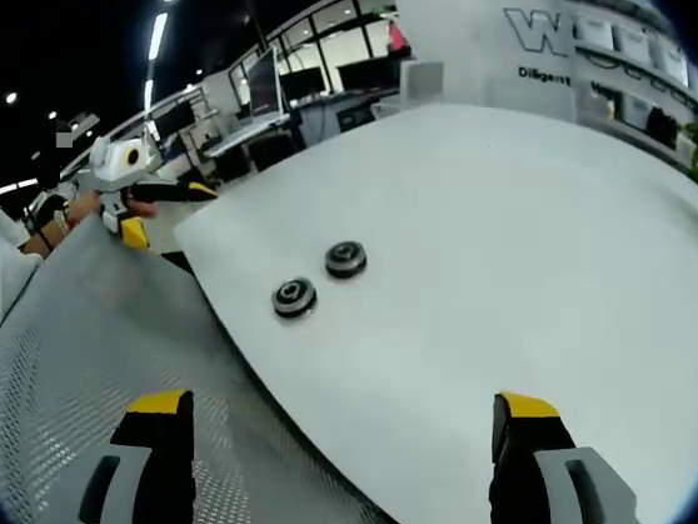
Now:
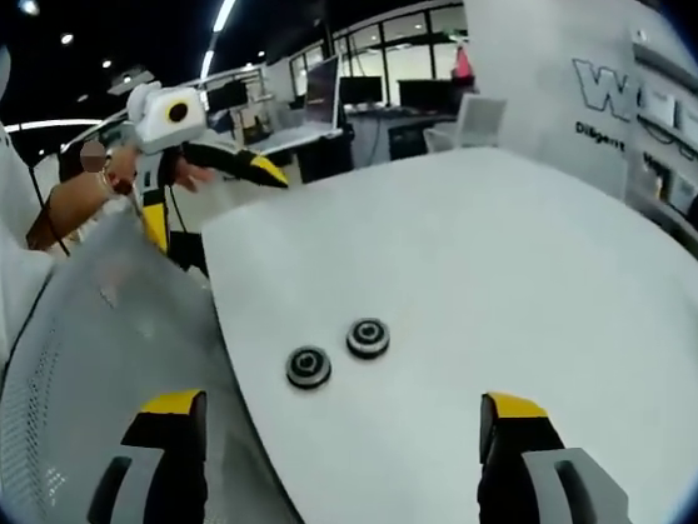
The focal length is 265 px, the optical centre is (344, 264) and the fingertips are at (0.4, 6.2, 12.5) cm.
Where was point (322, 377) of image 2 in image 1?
[307, 301]
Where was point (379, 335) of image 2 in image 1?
[355, 253]
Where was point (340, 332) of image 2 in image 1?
[318, 263]
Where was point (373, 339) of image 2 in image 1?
[349, 257]
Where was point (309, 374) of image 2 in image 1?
[294, 300]
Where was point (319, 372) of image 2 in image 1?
[303, 297]
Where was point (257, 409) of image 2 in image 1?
[248, 348]
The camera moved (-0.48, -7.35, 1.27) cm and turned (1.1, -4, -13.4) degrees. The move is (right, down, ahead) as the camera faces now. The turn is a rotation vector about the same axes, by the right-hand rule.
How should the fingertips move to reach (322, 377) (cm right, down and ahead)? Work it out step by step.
Same point in image 1: (307, 301)
Lens distortion: too large to triangulate
Depth by eye ≈ 22.4 cm
Right of the camera ≈ -2.0 cm
Down from the camera ≈ 10.2 cm
From the fingertips = (right, down, depth) − fingertips = (-2.0, 10.2, 22.4) − (0.4, 6.2, 12.5) = (-2.4, 4.0, 9.9) cm
Would closing now pinch that exact spot? no
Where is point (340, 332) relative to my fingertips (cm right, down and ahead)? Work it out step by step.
Same point in image 1: (318, 263)
Lens distortion: small
With the camera's turn undone = (318, 263) rotated by (-1.1, 4, 13.4) degrees = (337, 264)
Disparity in y = 264 − 332 = -68 px
Pixels from centre = 264 − 264 = 0 px
Depth = (focal length × move down − pixels from centre × move ahead) ÷ disparity = (265 × (-7.35) − 0 × 1.27) ÷ (-68) = (-1947.75 − 0) ÷ (-68) = -1947.75 ÷ (-68) = 28.6 cm
Right of the camera = (x − centre x) × depth ÷ focal length = (340 − 344) × 28.6 ÷ 265 = -0.4 cm
Down from the camera = (y − centre y) × depth ÷ focal length = (332 − 264) × 28.6 ÷ 265 = 7.3 cm
From the fingertips = (right, down, depth) − fingertips = (-0.4, 7.3, 28.6) − (0.4, 6.2, 12.5) = (-0.8, 1.1, 16.1) cm
Would closing now pinch that exact spot? no
